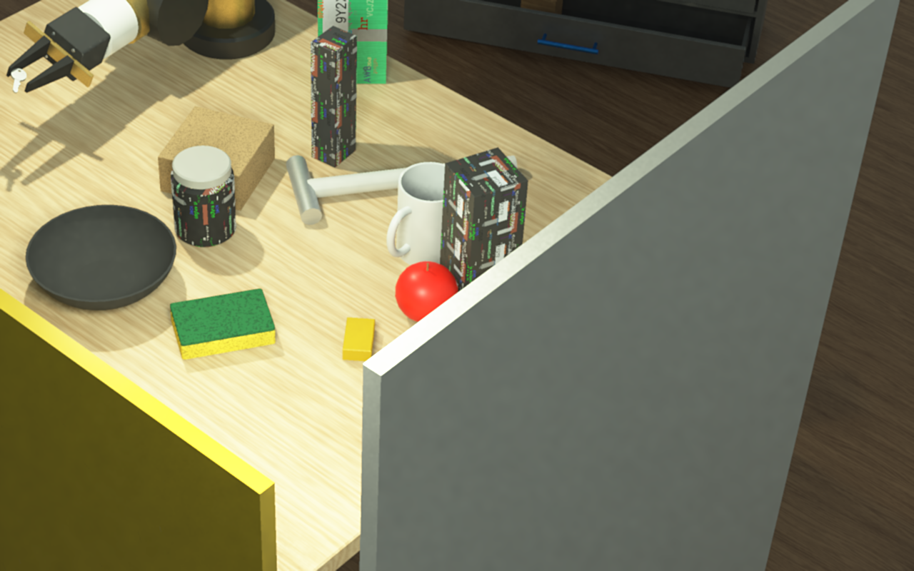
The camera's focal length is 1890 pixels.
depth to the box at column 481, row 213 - 7ft
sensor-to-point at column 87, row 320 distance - 7ft
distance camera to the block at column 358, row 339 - 7ft
